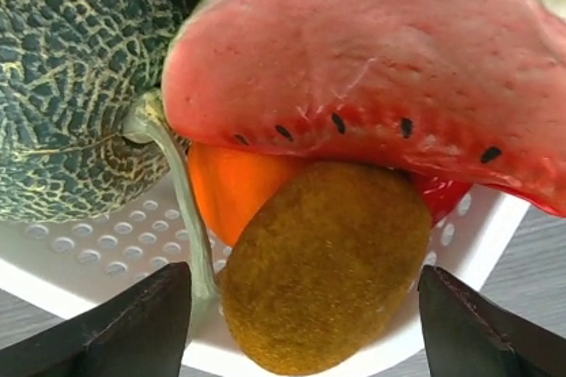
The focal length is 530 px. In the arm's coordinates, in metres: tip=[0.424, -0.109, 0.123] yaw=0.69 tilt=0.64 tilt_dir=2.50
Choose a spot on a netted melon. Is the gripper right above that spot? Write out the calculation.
Netted melon: at (12, 67)
Going straight down, the gripper lands at: (302, 278)
Error right in the image ≈ -0.072 m
Error up in the image ≈ 0.057 m
Image right, in the arm's axes = (cos(yaw), sin(yaw)) = (cos(0.69), sin(0.69)) = (0.771, 0.637)
Image up, in the arm's axes = (-sin(yaw), cos(yaw)) = (-0.637, 0.771)
Move = error right × image right + error up × image up = -0.072 × (0.771, 0.637) + 0.057 × (-0.637, 0.771) = (-0.092, -0.002) m
Goal = tip + move = (0.424, -0.109) + (-0.092, -0.002) = (0.332, -0.111) m
Distance to move = √((-0.092)² + (-0.002)²) = 0.092 m
Lined up (within 0.02 m)? 0.092 ≥ 0.02, so no
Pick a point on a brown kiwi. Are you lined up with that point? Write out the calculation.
Brown kiwi: at (324, 263)
Going straight down, the gripper lands at: (302, 278)
Error right in the image ≈ 0.008 m
Error up in the image ≈ 0.008 m
Image right, in the arm's axes = (cos(yaw), sin(yaw)) = (cos(0.69), sin(0.69)) = (0.771, 0.637)
Image up, in the arm's axes = (-sin(yaw), cos(yaw)) = (-0.637, 0.771)
Move = error right × image right + error up × image up = 0.008 × (0.771, 0.637) + 0.008 × (-0.637, 0.771) = (0.001, 0.011) m
Goal = tip + move = (0.424, -0.109) + (0.001, 0.011) = (0.425, -0.098) m
Distance to move = √(0.001² + 0.011²) = 0.011 m
Lined up (within 0.02 m)? 0.011 < 0.02, so yes
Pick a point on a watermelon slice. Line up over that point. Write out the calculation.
Watermelon slice: at (433, 67)
Going straight down, the gripper lands at: (302, 278)
Error right in the image ≈ 0.032 m
Error up in the image ≈ 0.056 m
Image right, in the arm's axes = (cos(yaw), sin(yaw)) = (cos(0.69), sin(0.69)) = (0.771, 0.637)
Image up, in the arm's axes = (-sin(yaw), cos(yaw)) = (-0.637, 0.771)
Move = error right × image right + error up × image up = 0.032 × (0.771, 0.637) + 0.056 × (-0.637, 0.771) = (-0.011, 0.064) m
Goal = tip + move = (0.424, -0.109) + (-0.011, 0.064) = (0.413, -0.045) m
Distance to move = √((-0.011)² + 0.064²) = 0.065 m
Lined up before the move (within 0.02 m)? 0.065 ≥ 0.02, so no
